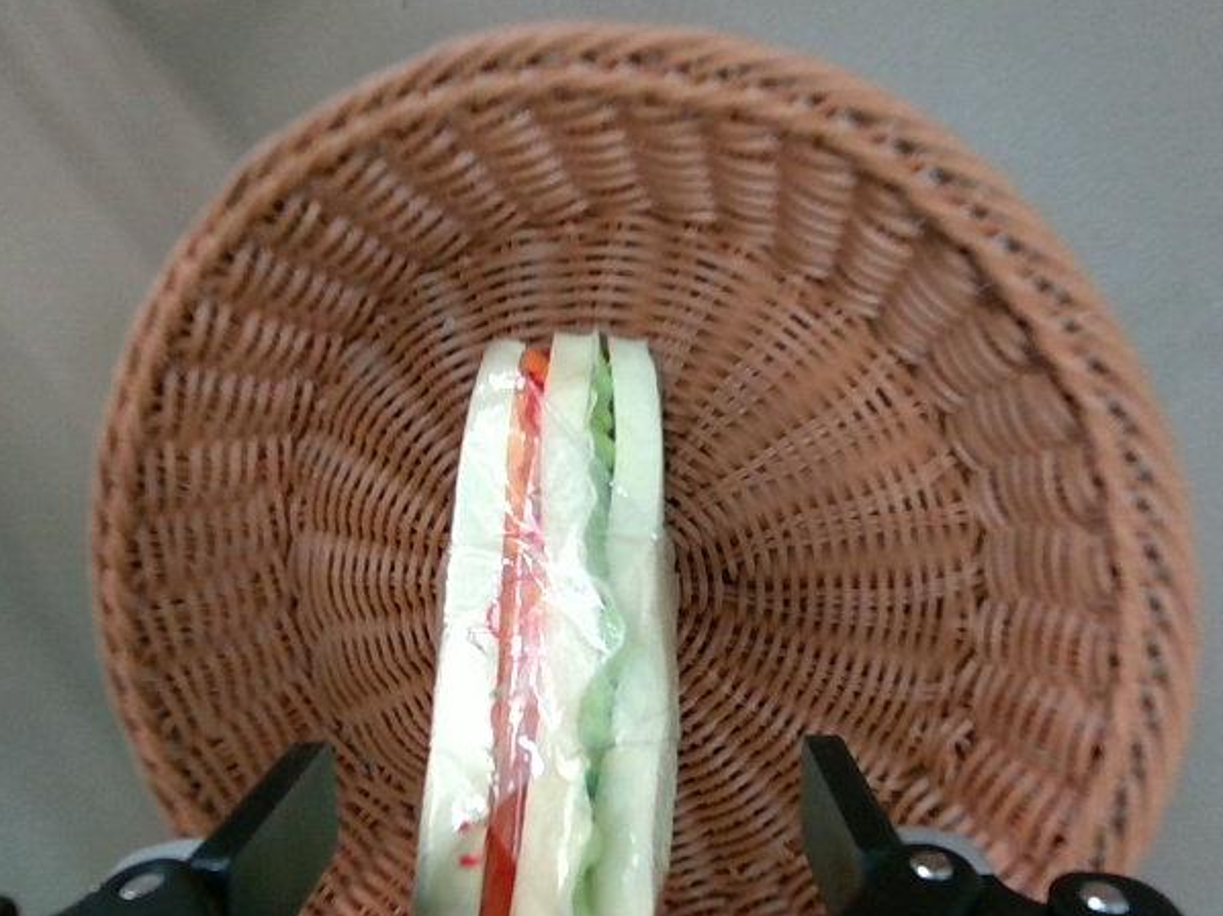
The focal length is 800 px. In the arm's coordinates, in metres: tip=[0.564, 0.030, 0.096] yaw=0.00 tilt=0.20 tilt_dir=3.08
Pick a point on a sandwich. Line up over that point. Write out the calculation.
Sandwich: pixel (555, 735)
Going straight down, the gripper lands at: (562, 713)
Gap right in the picture: about 0.000 m
Gap up in the picture: about -0.002 m
Picture right, in the arm's axes = (cos(yaw), sin(yaw)) = (cos(0.00), sin(0.00)) = (1.000, 0.000)
Picture up, in the arm's axes = (-sin(yaw), cos(yaw)) = (0.000, 1.000)
Move = gap right * picture right + gap up * picture up = 0.000 * (1.000, 0.000) + (-0.002) * (0.000, 1.000) = (0.000, -0.002) m
New position = tip + move = (0.564, 0.030) + (0.000, -0.002) = (0.564, 0.028) m
Length of the move = sqrt(0.000^2 + (-0.002)^2) = 0.002 m
Already lined up (within 0.02 m)? 0.002 < 0.02, so yes
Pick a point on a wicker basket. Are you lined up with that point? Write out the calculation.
Wicker basket: pixel (927, 499)
Going straight down, the gripper lands at: (562, 713)
Gap right in the picture: about 0.086 m
Gap up in the picture: about 0.030 m
Picture right, in the arm's axes = (cos(yaw), sin(yaw)) = (cos(0.00), sin(0.00)) = (1.000, 0.000)
Picture up, in the arm's axes = (-sin(yaw), cos(yaw)) = (0.000, 1.000)
Move = gap right * picture right + gap up * picture up = 0.086 * (1.000, 0.000) + 0.030 * (0.000, 1.000) = (0.086, 0.030) m
New position = tip + move = (0.564, 0.030) + (0.086, 0.030) = (0.650, 0.060) m
Length of the move = sqrt(0.086^2 + 0.030^2) = 0.091 m
Lined up (within 0.02 m)? 0.091 >= 0.02, so no
